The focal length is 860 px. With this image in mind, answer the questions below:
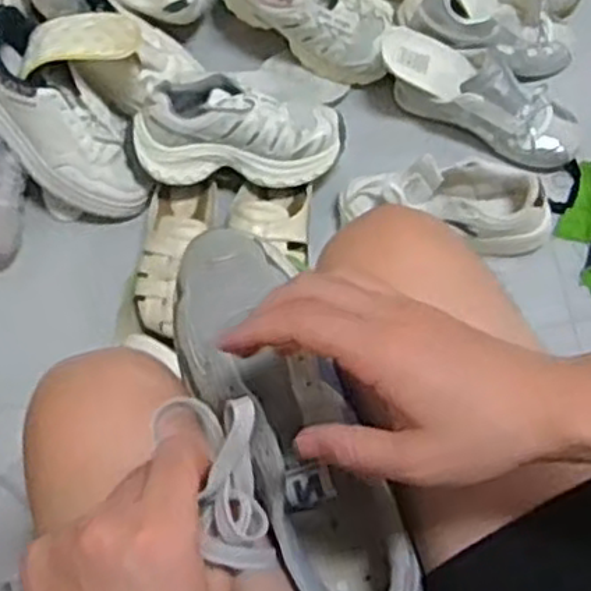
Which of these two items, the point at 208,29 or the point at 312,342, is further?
the point at 208,29

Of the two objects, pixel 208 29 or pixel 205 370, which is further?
pixel 208 29

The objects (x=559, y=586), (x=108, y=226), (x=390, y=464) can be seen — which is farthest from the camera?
(x=108, y=226)

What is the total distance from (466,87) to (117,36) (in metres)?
0.428

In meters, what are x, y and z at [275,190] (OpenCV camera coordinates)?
(-0.025, -0.136, 1.105)

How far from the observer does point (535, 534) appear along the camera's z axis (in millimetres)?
501

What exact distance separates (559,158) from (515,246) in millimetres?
150

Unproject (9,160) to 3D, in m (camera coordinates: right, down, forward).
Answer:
(-0.356, -0.168, 1.083)

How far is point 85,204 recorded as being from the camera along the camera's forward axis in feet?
3.565

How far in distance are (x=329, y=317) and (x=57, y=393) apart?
246mm

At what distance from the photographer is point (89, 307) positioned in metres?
1.171

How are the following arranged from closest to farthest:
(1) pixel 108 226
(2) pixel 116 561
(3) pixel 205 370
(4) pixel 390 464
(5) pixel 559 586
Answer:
(2) pixel 116 561, (4) pixel 390 464, (5) pixel 559 586, (3) pixel 205 370, (1) pixel 108 226

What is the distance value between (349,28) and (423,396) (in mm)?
817

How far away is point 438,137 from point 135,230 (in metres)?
0.429

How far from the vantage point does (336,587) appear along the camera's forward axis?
1.874 feet

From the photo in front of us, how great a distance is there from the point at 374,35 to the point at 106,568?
34.97 inches

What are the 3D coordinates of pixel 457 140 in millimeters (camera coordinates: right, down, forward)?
(218, -209, 1143)

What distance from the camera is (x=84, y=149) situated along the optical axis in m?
1.046

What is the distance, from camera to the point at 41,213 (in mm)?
1154

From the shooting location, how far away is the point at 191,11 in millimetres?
1138

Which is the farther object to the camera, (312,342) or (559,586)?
(559,586)

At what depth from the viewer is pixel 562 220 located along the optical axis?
1.106 meters

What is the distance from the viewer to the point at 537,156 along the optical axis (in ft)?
3.648
